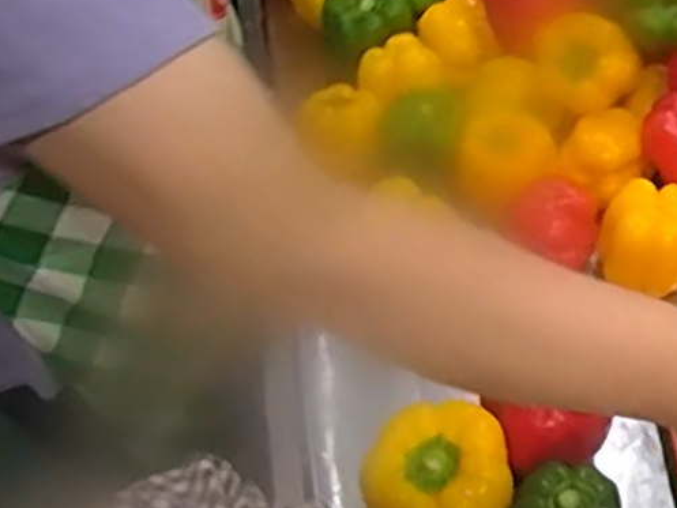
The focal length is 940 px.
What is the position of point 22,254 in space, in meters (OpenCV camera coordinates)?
(-0.216, 0.001, 0.722)

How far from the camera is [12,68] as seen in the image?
0.453m

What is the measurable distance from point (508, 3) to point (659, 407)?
57.4 centimetres

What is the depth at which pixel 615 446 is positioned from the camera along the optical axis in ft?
2.268

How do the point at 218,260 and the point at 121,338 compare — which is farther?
the point at 121,338

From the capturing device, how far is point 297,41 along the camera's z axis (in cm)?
107.8

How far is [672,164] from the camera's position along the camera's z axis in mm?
777

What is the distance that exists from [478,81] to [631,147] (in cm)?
16.9

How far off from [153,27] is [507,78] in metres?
0.514

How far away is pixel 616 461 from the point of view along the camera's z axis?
0.684 metres

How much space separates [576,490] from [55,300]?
41.2 cm

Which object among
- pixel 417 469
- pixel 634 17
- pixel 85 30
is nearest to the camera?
pixel 85 30

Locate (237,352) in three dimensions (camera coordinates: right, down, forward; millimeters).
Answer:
(-82, 84, 833)

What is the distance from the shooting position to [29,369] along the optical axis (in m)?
0.830

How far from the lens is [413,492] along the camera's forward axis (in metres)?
0.610

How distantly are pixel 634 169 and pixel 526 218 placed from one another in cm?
13.3

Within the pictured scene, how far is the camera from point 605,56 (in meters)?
0.784

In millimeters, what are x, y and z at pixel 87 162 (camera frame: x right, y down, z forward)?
(-122, -46, 513)

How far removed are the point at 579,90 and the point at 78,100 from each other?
48.9 cm

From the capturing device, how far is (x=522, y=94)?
2.820ft

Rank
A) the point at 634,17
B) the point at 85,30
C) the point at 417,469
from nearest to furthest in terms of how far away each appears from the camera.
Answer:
the point at 85,30 < the point at 417,469 < the point at 634,17

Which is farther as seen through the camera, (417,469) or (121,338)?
(121,338)

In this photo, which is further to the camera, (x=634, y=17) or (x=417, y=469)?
(x=634, y=17)
